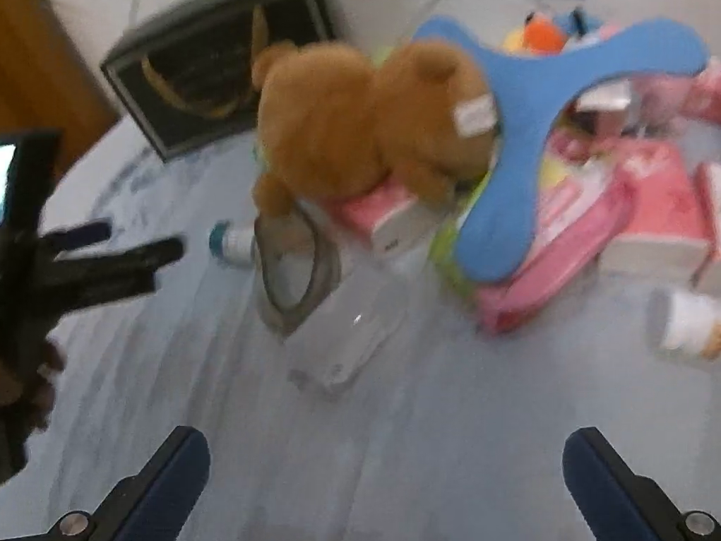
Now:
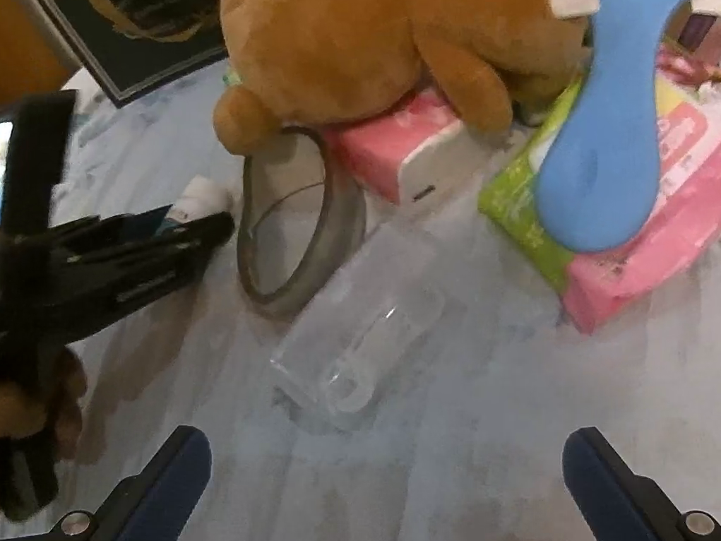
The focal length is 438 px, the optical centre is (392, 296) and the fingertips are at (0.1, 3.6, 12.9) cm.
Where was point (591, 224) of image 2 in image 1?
[487, 265]
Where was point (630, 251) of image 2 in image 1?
[512, 283]
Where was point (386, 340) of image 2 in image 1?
[363, 339]
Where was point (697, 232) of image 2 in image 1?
[562, 269]
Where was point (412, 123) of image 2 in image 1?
[383, 199]
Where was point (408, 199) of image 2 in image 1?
[381, 248]
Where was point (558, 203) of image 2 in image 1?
[469, 251]
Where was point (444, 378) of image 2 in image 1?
[400, 365]
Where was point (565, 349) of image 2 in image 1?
[482, 346]
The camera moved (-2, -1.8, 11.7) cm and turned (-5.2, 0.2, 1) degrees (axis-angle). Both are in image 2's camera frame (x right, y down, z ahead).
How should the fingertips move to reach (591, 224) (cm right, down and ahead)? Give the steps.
Match in image 1: (487, 265)
Lens distortion: too large to triangulate
Depth ≈ 16.9 cm
Right of the camera ≈ 8.4 cm
Down from the camera ≈ -3.0 cm
Offset = (right, down, depth) - fingertips = (8.4, -3.0, 16.9) - (0.1, 3.6, 12.9) = (8.3, -6.6, 4.0) cm
Between the fingers? no
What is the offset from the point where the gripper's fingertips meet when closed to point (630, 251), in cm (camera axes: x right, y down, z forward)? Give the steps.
Match in image 1: (512, 283)
Lens distortion: too large to triangulate
Depth ≈ 17.2 cm
Right of the camera ≈ 10.5 cm
Down from the camera ≈ -2.0 cm
Offset = (right, down, depth) - fingertips = (10.5, -2.0, 17.2) - (0.1, 3.6, 12.9) = (10.4, -5.6, 4.3) cm
Between the fingers? no
